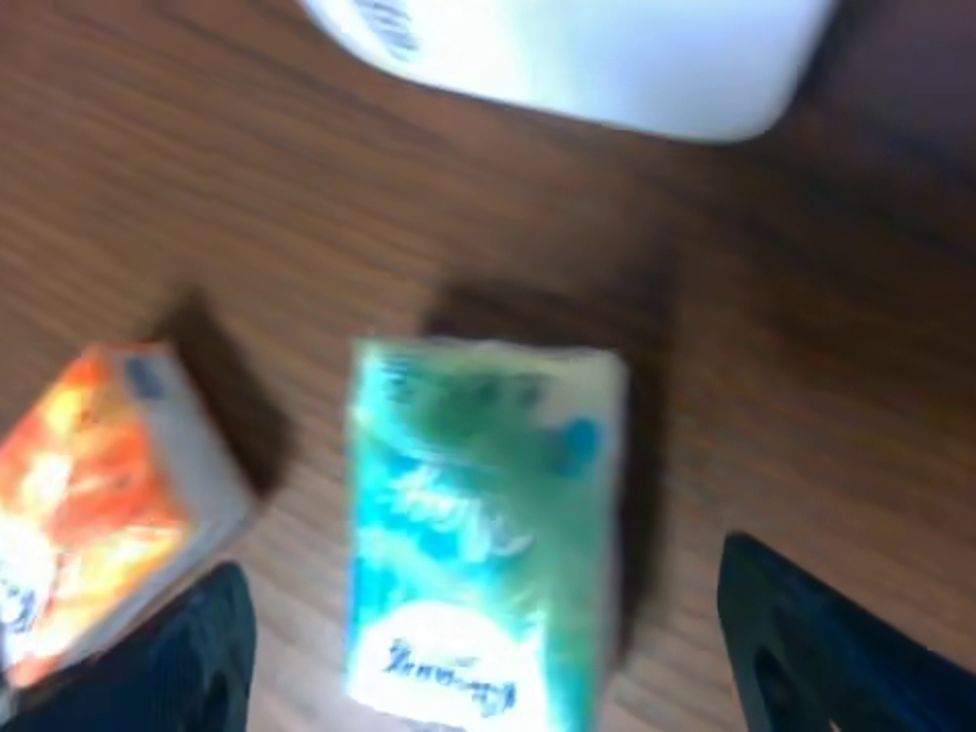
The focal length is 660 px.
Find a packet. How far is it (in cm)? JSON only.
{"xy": [482, 417], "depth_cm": 11.7}
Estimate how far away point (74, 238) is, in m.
0.18
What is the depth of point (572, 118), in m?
0.14
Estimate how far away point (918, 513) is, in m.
0.12
